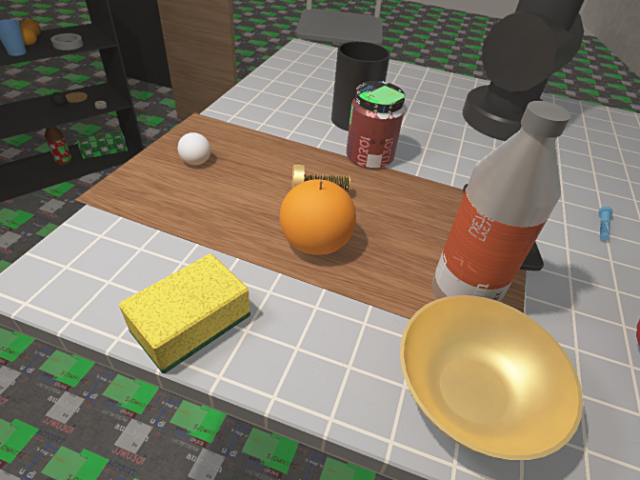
Prompt: is the bottle located at (504, 209) closer than 0.17m to the camera
Response: no

Prompt: is the bolt located at (605, 222) closer than 0.7m to the camera
Response: yes

Prompt: is the sponge located at (186, 311) closer than 0.5m to the camera
Response: yes

Prompt: is the ball located at (193, 149) closer than 0.4m to the camera
Response: no

Prompt: is the spot at pixel (355, 57) closer than 1.5m to the camera
Response: yes

